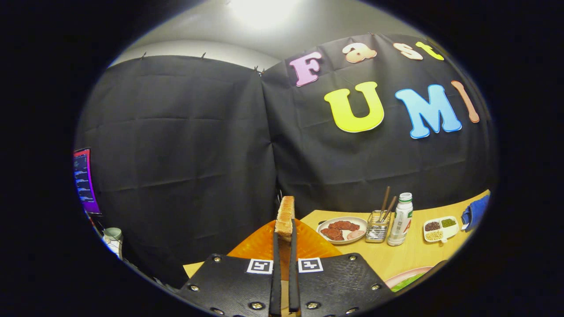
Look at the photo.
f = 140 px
Prompt: In this photo, does the orange tray at pixel (260, 244) lie less than 0.05 metres from the point the shot was taken from?
[a] Yes
[b] No
Response: b

Prompt: In this photo, does pixel (257, 134) lie less than 0.6 metres from the point the shot was taken from?
[a] No
[b] Yes
Response: a

Prompt: In this photo, does pixel (283, 130) lie less than 2 metres from the point the shot was taken from?
[a] Yes
[b] No
Response: a

Prompt: In this photo, does pixel (224, 135) lie less than 1 metre from the point the shot was taken from?
[a] No
[b] Yes
Response: b

Prompt: In this photo, does pixel (202, 103) lie less than 2 metres from the point the shot was taken from?
[a] Yes
[b] No
Response: a

Prompt: In this photo, does pixel (346, 163) lie less than 0.5 metres from the point the shot was taken from?
[a] Yes
[b] No
Response: b

Prompt: Which object lies further away from the lens, pixel (224, 149) or pixel (387, 108)?
[a] pixel (387, 108)
[b] pixel (224, 149)
Response: b

